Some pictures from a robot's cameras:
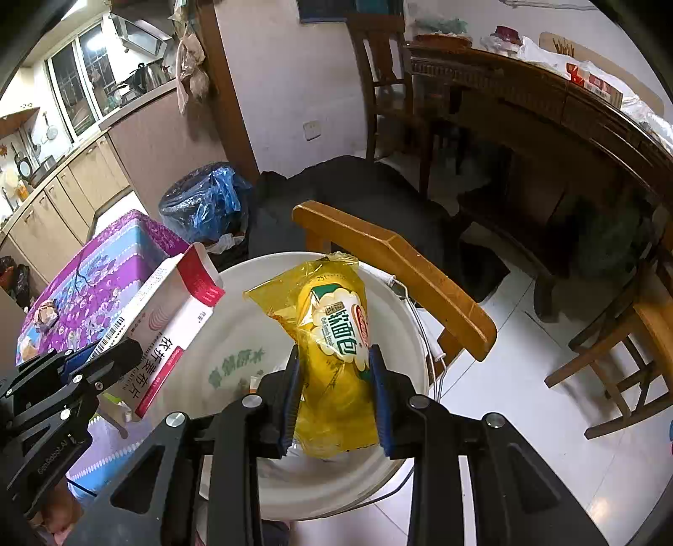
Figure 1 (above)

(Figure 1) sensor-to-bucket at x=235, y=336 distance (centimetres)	31.5
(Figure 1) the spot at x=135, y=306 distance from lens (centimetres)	12.9
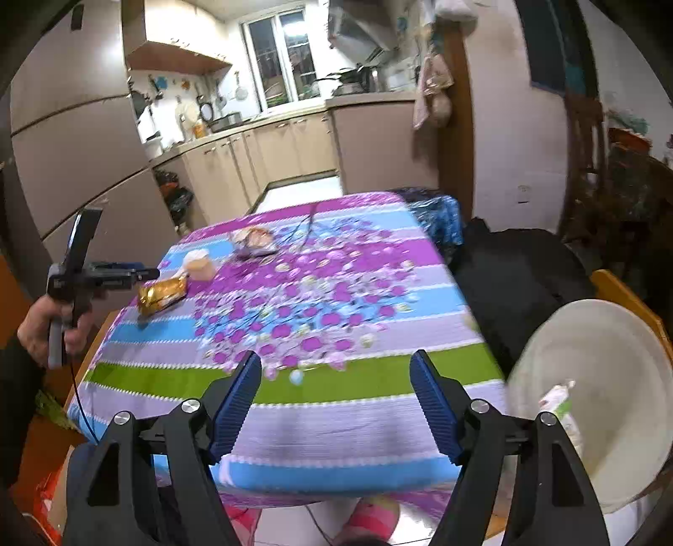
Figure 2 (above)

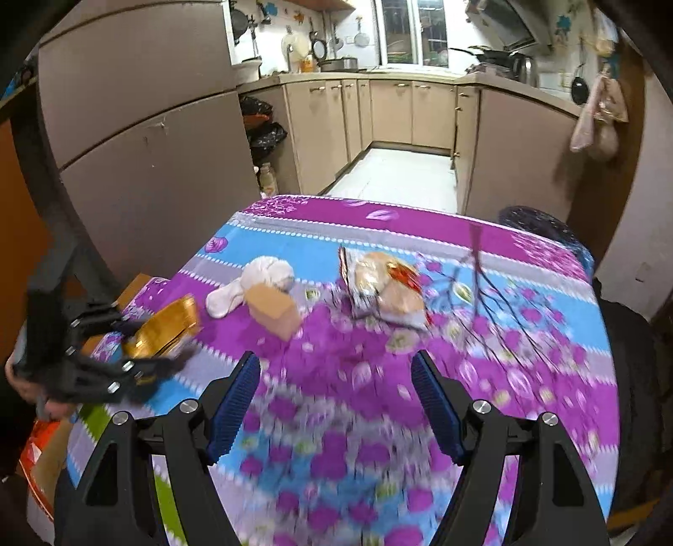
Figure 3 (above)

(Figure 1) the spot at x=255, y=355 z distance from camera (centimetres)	34.6
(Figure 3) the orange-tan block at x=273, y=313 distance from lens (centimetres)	22.5
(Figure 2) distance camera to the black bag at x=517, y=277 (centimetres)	73.9
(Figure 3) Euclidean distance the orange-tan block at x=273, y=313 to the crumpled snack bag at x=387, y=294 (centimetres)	10.0
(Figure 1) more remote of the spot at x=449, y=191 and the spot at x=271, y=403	spot at x=449, y=191
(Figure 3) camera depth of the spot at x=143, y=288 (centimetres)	41.8
